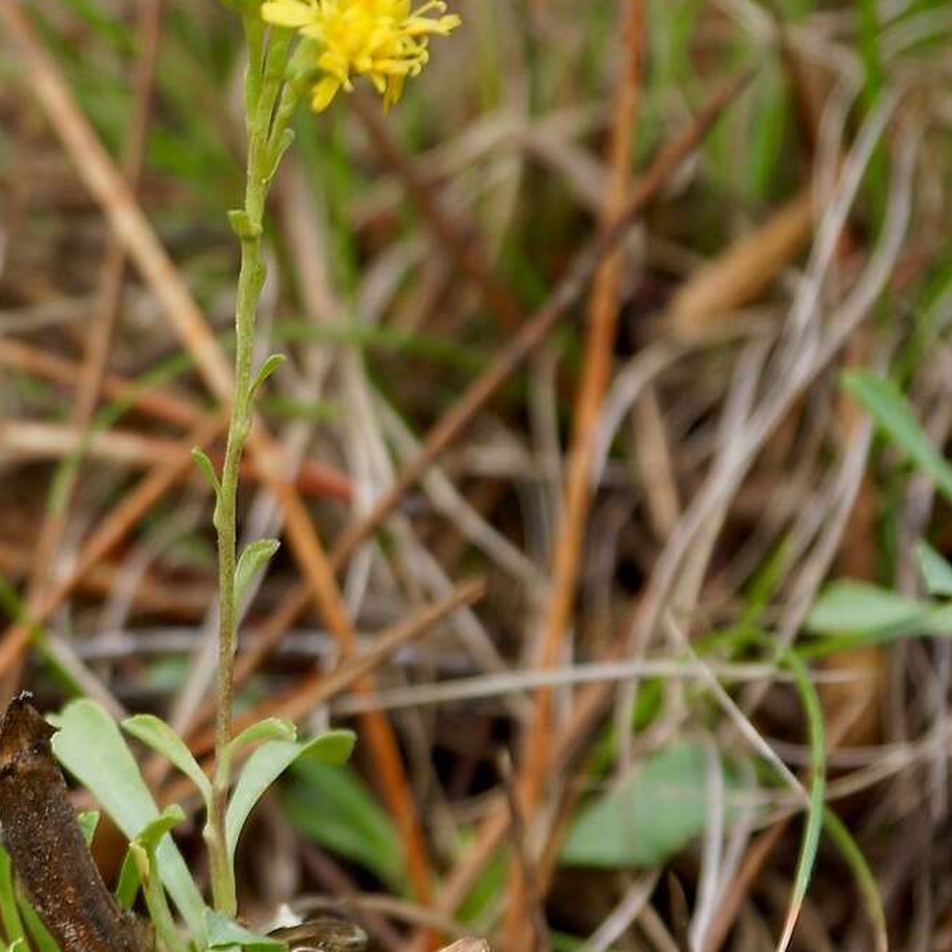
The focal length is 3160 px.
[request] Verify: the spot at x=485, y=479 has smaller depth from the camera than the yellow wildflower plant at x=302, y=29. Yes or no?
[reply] no
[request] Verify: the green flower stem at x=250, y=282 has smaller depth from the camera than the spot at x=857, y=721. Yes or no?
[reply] yes
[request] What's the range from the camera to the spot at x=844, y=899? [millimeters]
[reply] 325 millimeters
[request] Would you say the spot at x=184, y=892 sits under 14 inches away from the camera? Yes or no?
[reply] yes
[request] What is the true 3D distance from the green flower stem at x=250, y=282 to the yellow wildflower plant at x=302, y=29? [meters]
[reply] 0.021 meters
